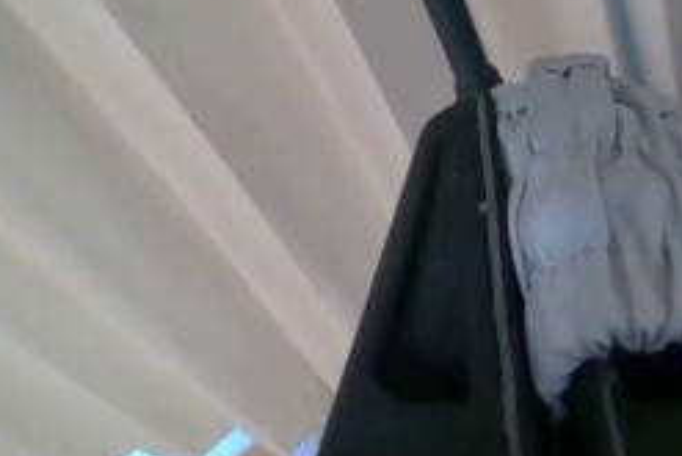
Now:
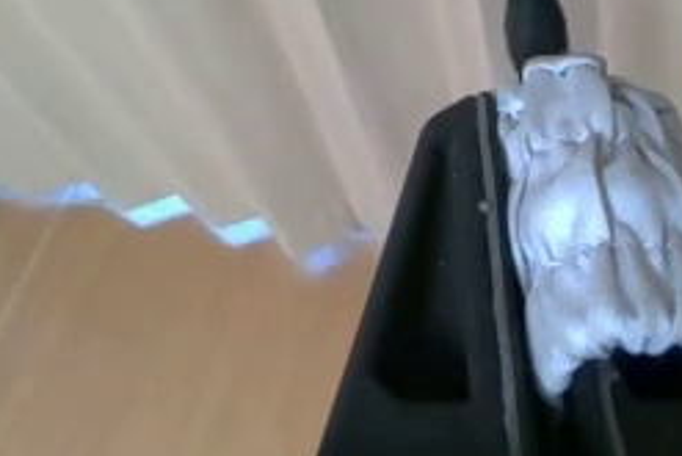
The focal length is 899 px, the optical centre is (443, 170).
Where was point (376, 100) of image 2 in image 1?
[323, 271]
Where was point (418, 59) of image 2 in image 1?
[352, 216]
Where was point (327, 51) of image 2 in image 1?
[260, 238]
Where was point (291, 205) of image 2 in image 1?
[267, 401]
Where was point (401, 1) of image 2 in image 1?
[321, 164]
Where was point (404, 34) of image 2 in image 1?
[332, 196]
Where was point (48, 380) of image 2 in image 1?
out of view
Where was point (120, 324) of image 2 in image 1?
out of view
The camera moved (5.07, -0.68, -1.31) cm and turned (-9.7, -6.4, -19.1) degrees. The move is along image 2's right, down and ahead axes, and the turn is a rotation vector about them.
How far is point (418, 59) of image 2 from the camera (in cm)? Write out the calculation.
Match in image 1: (352, 216)
Lens distortion: small
With the camera's turn undone = (352, 216) rotated by (9.7, 6.4, 19.1) degrees = (466, 50)
Parallax in x = 466 - 418 = 48 px
Pixels from centre = 466 - 443 = 23 px
Depth = (focal length · move right - pixels from centre · move ahead) / parallax = (899 · 5.07 - 23 · (-1.31)) / 48 = (4557.93 - (-30.13)) / 48 = 4588.06 / 48 = 95.6 cm
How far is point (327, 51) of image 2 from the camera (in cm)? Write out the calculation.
Match in image 1: (260, 238)
Lens distortion: small
With the camera's turn undone = (260, 238) rotated by (9.7, 6.4, 19.1) degrees = (373, 42)
Parallax in x = 373 - 327 = 46 px
Pixels from centre = 373 - 443 = -70 px
Depth = (focal length · move right - pixels from centre · move ahead) / parallax = (899 · 5.07 - (-70) · (-1.31)) / 46 = (4557.93 - 91.7) / 46 = 4466.23 / 46 = 97.1 cm
